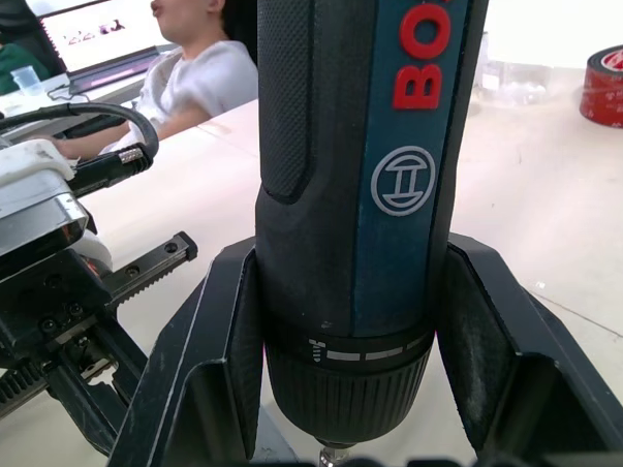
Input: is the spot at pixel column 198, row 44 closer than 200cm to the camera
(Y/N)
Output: Y.
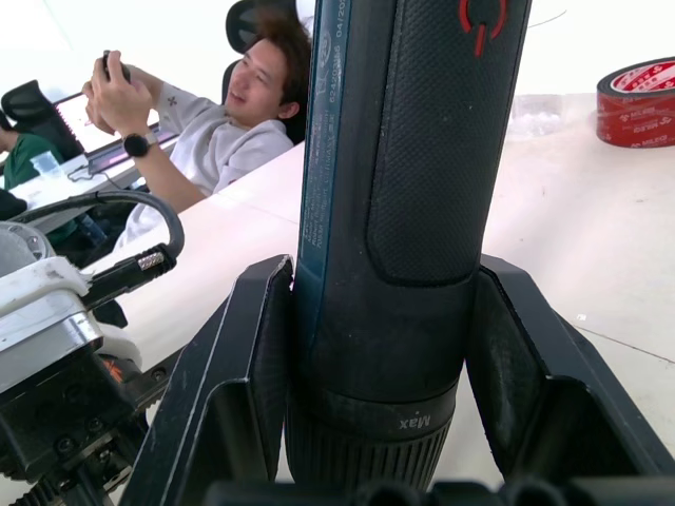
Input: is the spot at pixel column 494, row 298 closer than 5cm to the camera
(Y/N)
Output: N.
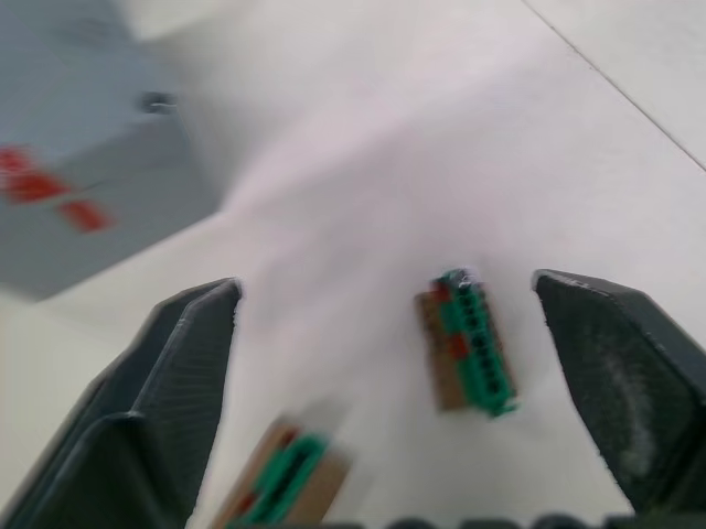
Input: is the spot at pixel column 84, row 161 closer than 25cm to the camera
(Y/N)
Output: Y.
